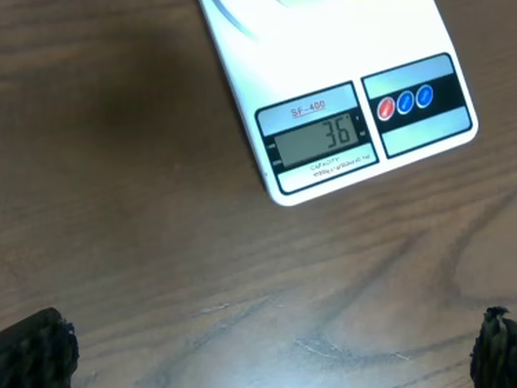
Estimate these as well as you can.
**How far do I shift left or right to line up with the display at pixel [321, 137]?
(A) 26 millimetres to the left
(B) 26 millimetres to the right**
B

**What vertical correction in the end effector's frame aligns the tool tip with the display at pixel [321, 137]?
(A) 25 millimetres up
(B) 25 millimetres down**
B

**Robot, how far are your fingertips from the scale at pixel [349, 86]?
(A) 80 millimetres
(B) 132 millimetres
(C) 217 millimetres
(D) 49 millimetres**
C

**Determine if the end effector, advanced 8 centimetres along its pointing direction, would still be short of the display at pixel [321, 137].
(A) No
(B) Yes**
B

